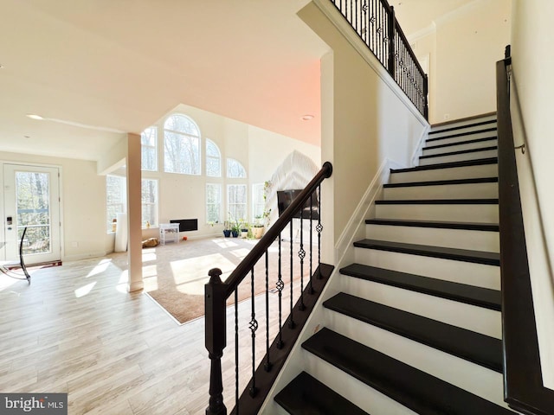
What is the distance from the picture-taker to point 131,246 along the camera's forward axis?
11.4 feet

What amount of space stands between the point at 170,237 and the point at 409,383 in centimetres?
809

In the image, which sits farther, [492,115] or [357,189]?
[492,115]

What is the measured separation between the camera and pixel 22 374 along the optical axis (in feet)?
6.30

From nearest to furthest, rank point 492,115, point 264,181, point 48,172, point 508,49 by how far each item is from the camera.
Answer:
point 508,49
point 492,115
point 48,172
point 264,181

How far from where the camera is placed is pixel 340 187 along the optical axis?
6.06 ft

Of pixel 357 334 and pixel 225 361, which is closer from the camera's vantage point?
pixel 357 334

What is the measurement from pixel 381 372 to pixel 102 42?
2.68 meters

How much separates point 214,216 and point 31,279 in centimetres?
572

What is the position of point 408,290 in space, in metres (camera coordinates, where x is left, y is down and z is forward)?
(-0.83, 0.53, 1.45)

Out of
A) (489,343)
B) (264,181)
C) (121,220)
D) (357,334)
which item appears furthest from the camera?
(264,181)

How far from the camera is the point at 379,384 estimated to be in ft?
3.74

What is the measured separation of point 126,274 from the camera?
4547 millimetres

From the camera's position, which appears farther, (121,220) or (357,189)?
(121,220)

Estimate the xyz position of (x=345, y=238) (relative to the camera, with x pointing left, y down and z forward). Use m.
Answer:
(-0.56, 0.25, 1.87)

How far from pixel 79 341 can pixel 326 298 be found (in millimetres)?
2595

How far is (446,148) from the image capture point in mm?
3232

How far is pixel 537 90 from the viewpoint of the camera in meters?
0.88

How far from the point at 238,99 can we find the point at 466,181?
7.57 ft

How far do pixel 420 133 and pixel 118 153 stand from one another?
200 inches

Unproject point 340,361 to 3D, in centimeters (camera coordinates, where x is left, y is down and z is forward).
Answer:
(-36, 88, 130)

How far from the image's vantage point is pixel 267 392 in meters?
1.28

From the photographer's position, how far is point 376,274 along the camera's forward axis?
1.65 metres
